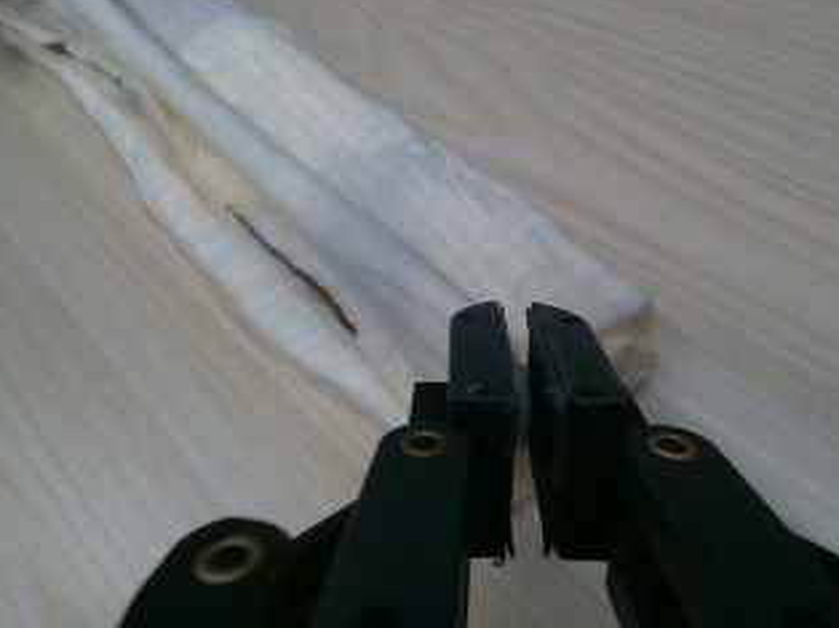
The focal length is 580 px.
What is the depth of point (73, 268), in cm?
17.8
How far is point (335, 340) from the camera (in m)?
0.14
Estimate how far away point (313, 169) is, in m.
0.17
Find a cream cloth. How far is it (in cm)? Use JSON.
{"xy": [300, 191], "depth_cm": 16.2}
